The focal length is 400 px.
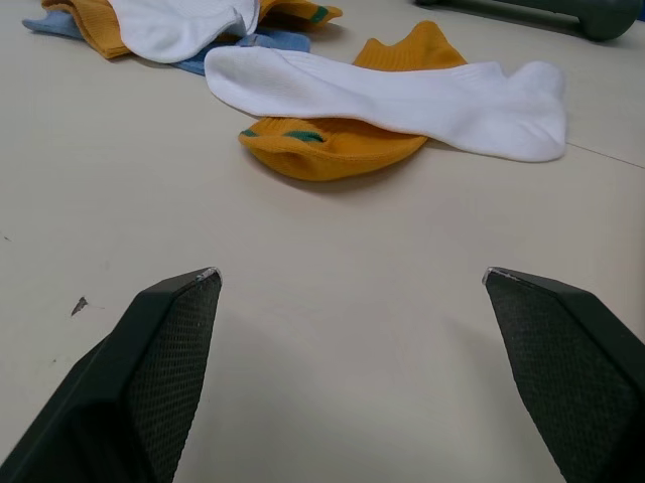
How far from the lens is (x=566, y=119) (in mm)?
254

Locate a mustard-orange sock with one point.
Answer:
(333,146)

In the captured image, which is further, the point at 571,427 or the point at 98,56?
the point at 98,56

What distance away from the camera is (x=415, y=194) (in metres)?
0.177

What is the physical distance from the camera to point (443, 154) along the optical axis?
205 mm

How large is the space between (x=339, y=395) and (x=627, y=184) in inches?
7.77

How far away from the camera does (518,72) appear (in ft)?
0.827

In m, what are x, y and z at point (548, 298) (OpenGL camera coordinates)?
(0.045, -0.011, -0.076)

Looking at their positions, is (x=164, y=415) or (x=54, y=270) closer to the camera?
(x=164, y=415)

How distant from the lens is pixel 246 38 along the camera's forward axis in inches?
10.41

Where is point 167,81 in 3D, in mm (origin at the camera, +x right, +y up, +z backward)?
(-95, 99, -242)

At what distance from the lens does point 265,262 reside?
5.56 inches

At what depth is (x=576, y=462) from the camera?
0.067 metres

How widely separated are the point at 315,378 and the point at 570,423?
63 millimetres

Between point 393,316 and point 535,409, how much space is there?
0.054m

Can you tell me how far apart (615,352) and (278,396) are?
7.6cm

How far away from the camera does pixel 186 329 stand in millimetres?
78

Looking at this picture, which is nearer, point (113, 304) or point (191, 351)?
point (191, 351)
